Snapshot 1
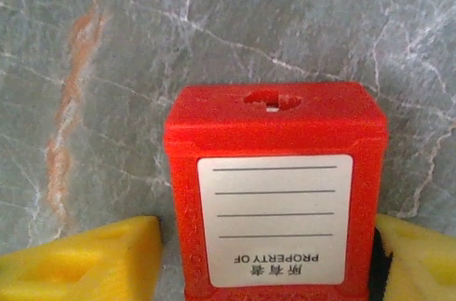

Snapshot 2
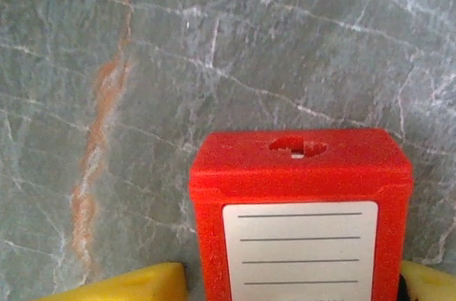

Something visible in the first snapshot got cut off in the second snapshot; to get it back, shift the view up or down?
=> down
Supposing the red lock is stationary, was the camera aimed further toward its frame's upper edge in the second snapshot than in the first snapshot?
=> yes
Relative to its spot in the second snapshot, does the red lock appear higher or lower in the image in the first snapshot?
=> higher
